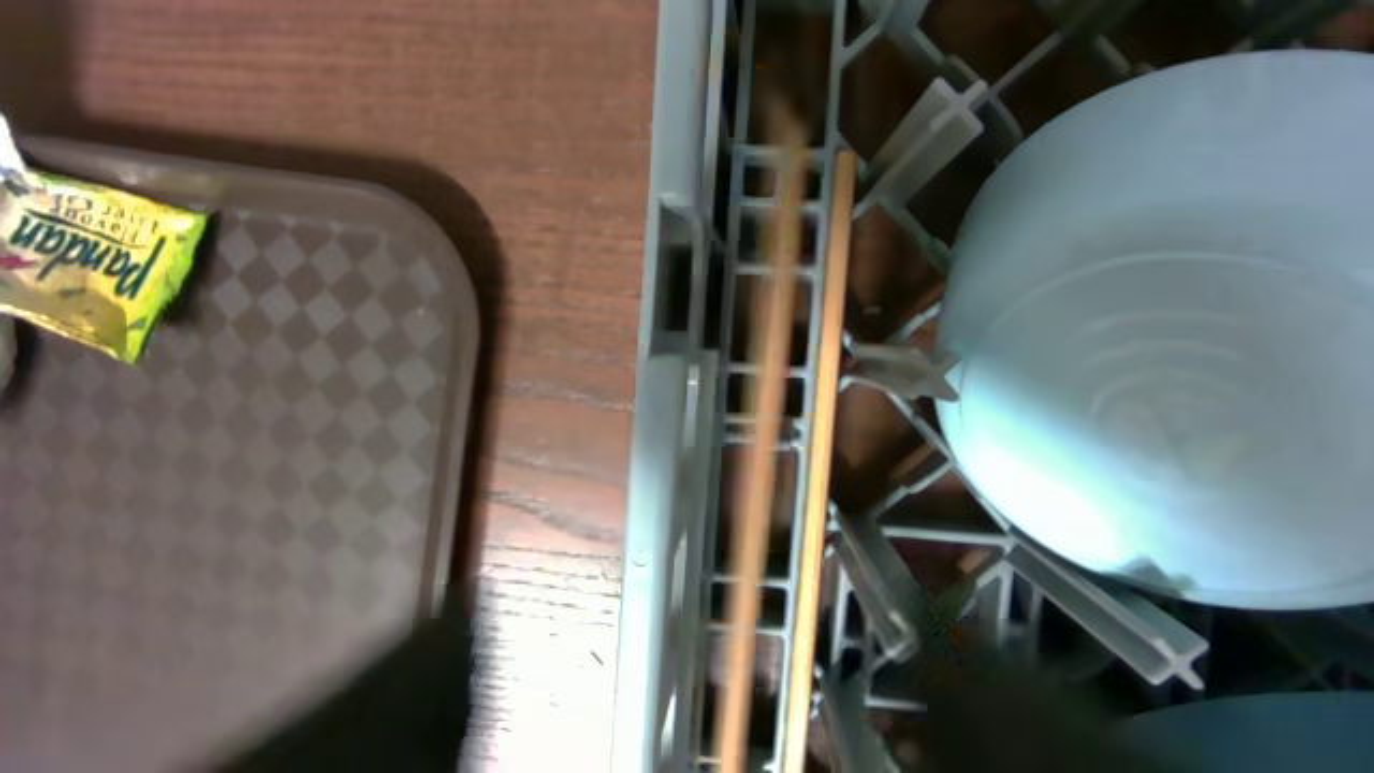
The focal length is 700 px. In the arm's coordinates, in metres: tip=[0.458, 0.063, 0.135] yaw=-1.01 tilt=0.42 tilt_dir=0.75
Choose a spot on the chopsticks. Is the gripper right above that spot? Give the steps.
Chopsticks: at (763, 430)
Going straight down, the gripper lands at: (708, 514)
Gap right in the image ≈ 0.015 m
Gap up in the image ≈ 0.018 m
Image right, in the arm's axes = (cos(yaw), sin(yaw)) = (cos(-1.01), sin(-1.01)) = (0.532, -0.847)
Image up, in the arm's axes = (-sin(yaw), cos(yaw)) = (0.847, 0.532)
Move = gap right × image right + gap up × image up = 0.015 × (0.532, -0.847) + 0.018 × (0.847, 0.532) = (0.023, -0.003) m
Target = tip + move = (0.458, 0.063) + (0.023, -0.003) = (0.481, 0.060) m
Distance to move = √(0.023² + (-0.003)²) = 0.023 m
Lined up (within 0.02 m)? 0.023 ≥ 0.02, so no
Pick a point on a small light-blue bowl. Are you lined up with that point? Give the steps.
Small light-blue bowl: at (1162, 342)
Going straight down, the gripper lands at: (708, 514)
Gap right in the image ≈ 0.085 m
Gap up in the image ≈ 0.043 m
Image right, in the arm's axes = (cos(yaw), sin(yaw)) = (cos(-1.01), sin(-1.01)) = (0.532, -0.847)
Image up, in the arm's axes = (-sin(yaw), cos(yaw)) = (0.847, 0.532)
Move = gap right × image right + gap up × image up = 0.085 × (0.532, -0.847) + 0.043 × (0.847, 0.532) = (0.082, -0.049) m
Target = tip + move = (0.458, 0.063) + (0.082, -0.049) = (0.540, 0.014) m
Distance to move = √(0.082² + (-0.049)²) = 0.096 m
Lined up (within 0.02 m)? 0.096 ≥ 0.02, so no
